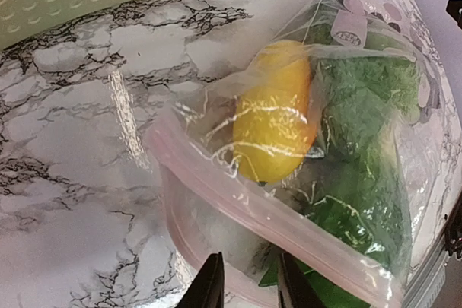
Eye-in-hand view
| the yellow fruit at (275, 133) above/below tool axis (wrist cam) | 2.4 cm up |
| the bag at (300, 155) in-plane gripper correction | 3.1 cm to the right, then 0.9 cm up |
| approach-axis distance from fingertips to the bag at (300, 155) | 7.3 cm |
| hand lateral shift for the yellow fruit at (275, 133) | 1.4 cm to the right |
